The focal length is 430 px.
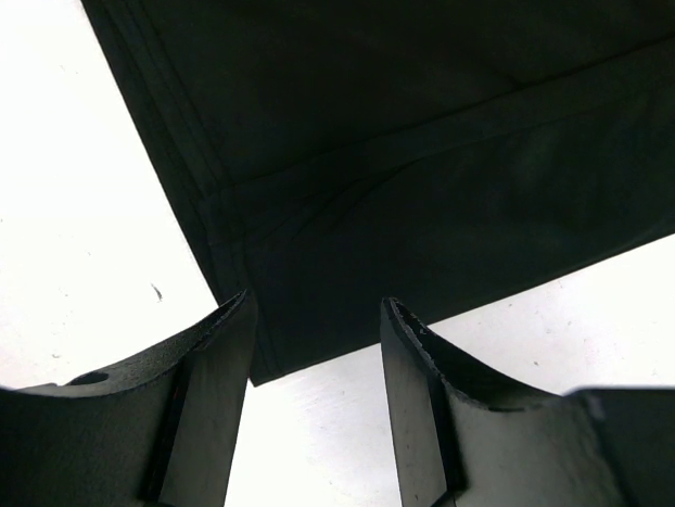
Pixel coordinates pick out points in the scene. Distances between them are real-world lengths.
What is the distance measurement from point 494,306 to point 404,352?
0.598 ft

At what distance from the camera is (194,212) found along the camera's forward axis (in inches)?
8.68

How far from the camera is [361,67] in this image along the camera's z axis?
20.9 centimetres

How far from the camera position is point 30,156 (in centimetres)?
20.3

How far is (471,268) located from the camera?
0.816ft

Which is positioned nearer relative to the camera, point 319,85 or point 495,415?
point 495,415

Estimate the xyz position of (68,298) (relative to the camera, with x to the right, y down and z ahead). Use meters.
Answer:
(-0.145, 0.024, 0.227)

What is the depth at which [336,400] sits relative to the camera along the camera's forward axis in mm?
270

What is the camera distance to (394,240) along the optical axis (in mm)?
238

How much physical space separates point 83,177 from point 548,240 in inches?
10.08

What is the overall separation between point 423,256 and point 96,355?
0.641ft

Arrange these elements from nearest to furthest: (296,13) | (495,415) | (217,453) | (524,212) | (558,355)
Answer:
(495,415), (217,453), (296,13), (524,212), (558,355)

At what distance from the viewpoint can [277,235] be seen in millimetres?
229

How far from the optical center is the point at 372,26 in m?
0.203

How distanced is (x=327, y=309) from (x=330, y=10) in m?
0.154

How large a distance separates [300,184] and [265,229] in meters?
0.031

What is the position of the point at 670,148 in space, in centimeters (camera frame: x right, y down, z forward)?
(19.0, -6.0, 24.1)

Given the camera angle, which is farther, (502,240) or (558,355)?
(558,355)

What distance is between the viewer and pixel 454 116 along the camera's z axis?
222 millimetres

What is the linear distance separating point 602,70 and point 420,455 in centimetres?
23.3

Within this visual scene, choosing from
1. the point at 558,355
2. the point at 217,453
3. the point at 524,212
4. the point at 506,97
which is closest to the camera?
the point at 217,453

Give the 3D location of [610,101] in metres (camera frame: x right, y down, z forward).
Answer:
(0.148, -0.083, 0.229)

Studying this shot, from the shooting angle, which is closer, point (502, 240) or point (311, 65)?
point (311, 65)
